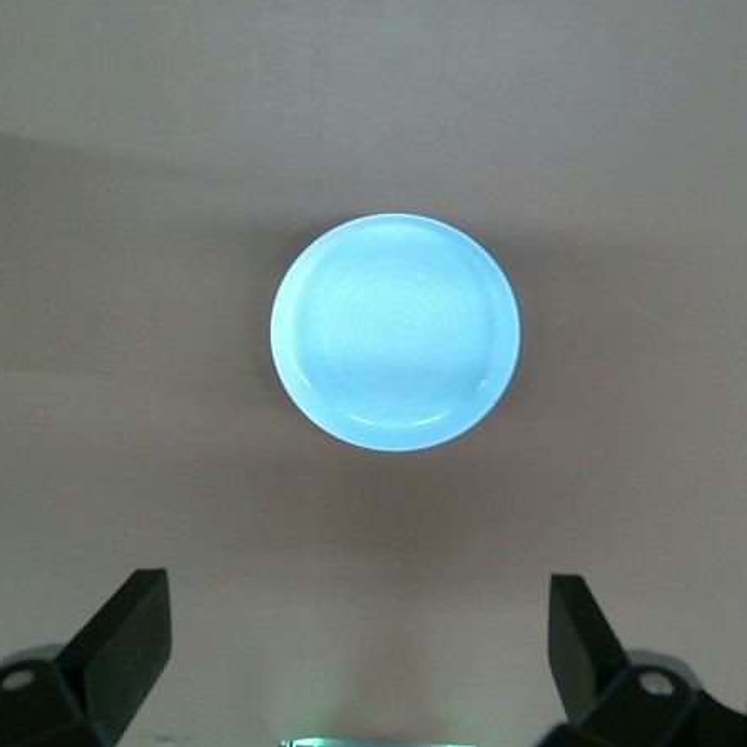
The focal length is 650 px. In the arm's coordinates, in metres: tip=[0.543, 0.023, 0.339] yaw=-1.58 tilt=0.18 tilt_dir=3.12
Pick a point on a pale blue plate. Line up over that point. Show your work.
Pale blue plate: at (395, 318)
Going straight down, the gripper lands at: (389, 300)
Gap right in the picture ≈ 0.004 m
Gap up in the picture ≈ -0.015 m
Picture right, in the arm's axes = (cos(yaw), sin(yaw)) = (cos(-1.58), sin(-1.58)) = (-0.009, -1.000)
Picture up, in the arm's axes = (-sin(yaw), cos(yaw)) = (1.000, -0.009)
Move = gap right * picture right + gap up * picture up = 0.004 * (-0.009, -1.000) + (-0.015) * (1.000, -0.009) = (-0.015, -0.004) m
Goal = tip + move = (0.543, 0.023) + (-0.015, -0.004) = (0.528, 0.019) m
Length of the move = sqrt((-0.015)^2 + (-0.004)^2) = 0.016 m
Lined up before the move (within 0.02 m)? 0.016 < 0.02, so yes
